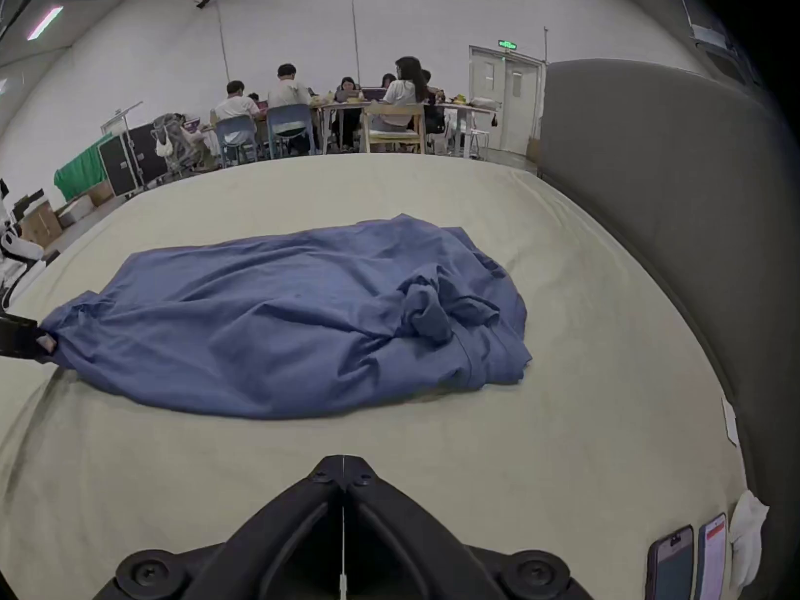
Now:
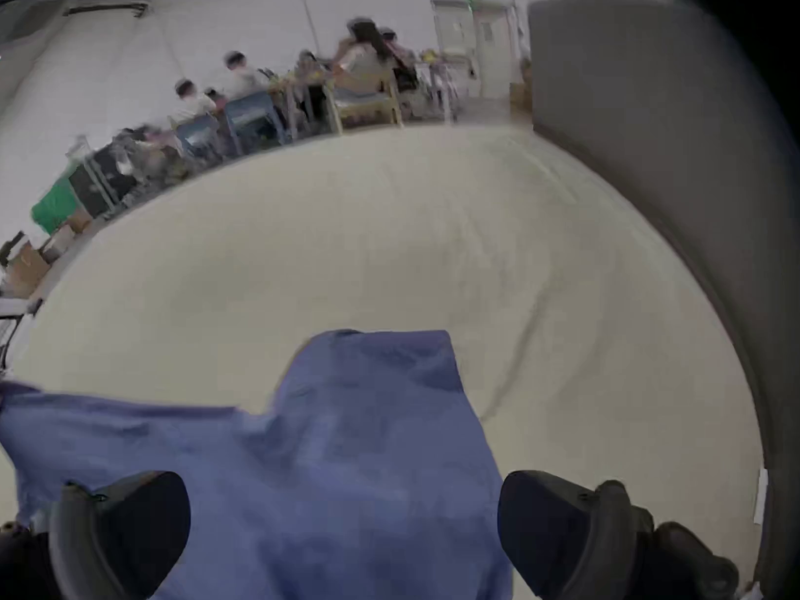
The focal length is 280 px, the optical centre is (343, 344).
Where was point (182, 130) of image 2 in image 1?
[223, 127]
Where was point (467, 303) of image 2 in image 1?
[476, 241]
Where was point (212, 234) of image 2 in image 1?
[282, 192]
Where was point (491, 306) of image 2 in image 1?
[491, 245]
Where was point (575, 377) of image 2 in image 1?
[546, 281]
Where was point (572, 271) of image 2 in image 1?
[546, 241]
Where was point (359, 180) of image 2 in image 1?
[401, 179]
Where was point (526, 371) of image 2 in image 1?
[514, 272]
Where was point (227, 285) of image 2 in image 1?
[304, 216]
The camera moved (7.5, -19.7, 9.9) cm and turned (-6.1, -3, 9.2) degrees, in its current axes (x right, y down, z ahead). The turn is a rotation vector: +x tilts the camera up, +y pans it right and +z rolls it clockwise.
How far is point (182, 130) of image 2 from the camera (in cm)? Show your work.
In image 1: (223, 127)
Lens distortion: too large to triangulate
Estimated depth ~ 216.9 cm
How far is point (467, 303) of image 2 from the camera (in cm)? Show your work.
In image 1: (476, 241)
Lens distortion: too large to triangulate
Estimated depth ~ 26.3 cm
